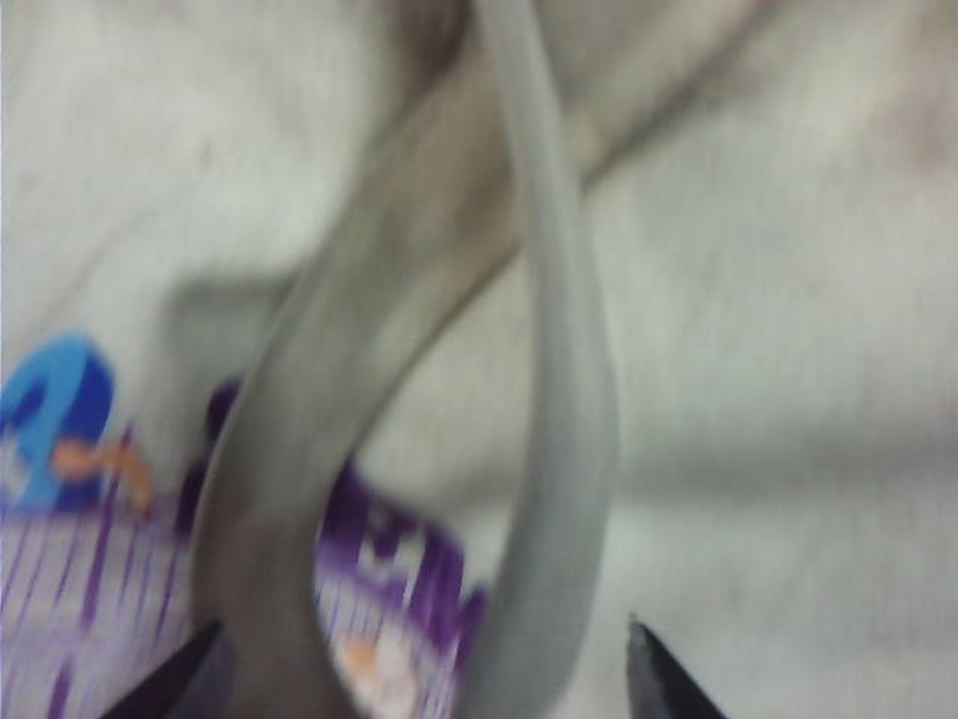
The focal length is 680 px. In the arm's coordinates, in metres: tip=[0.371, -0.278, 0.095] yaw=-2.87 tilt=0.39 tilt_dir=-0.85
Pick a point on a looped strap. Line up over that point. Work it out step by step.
Looped strap: pixel (563, 375)
Where the gripper would land: (490, 505)
Offset right in the picture ≈ 0.014 m
Offset up in the picture ≈ 0.028 m
Picture right, in the arm's axes = (cos(yaw), sin(yaw)) = (cos(-2.87), sin(-2.87)) = (-0.963, -0.268)
Picture up, in the arm's axes = (-sin(yaw), cos(yaw)) = (0.268, -0.963)
Move = offset right × picture right + offset up × picture up = 0.014 × (-0.963, -0.268) + 0.028 × (0.268, -0.963) = (-0.006, -0.031) m
Goal = tip + move = (0.371, -0.278) + (-0.006, -0.031) = (0.365, -0.309) m
Distance to move = √((-0.006)² + (-0.031)²) = 0.032 m
Lined up before the move (within 0.02 m)? 0.032 ≥ 0.02, so no
